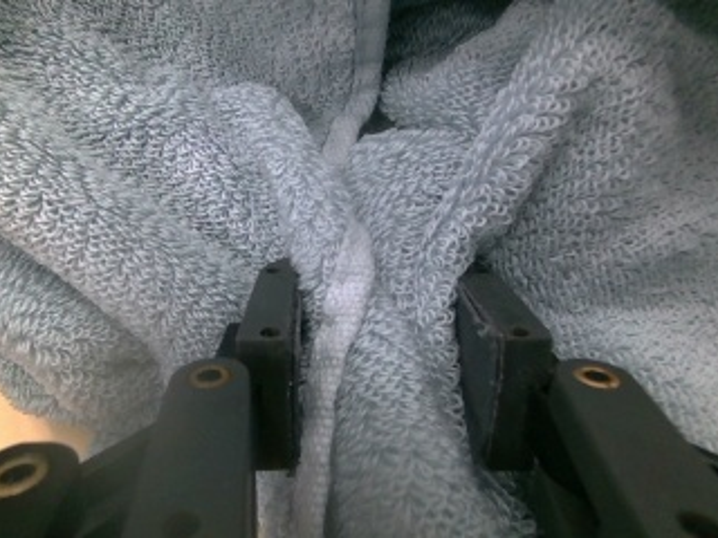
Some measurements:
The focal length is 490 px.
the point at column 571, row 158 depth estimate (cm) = 9.6
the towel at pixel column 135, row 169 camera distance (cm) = 10.0
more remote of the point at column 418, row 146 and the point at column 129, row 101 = point at column 418, row 146
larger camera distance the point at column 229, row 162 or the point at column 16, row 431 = point at column 16, row 431
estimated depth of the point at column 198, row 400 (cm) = 6.3
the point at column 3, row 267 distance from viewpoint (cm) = 9.7
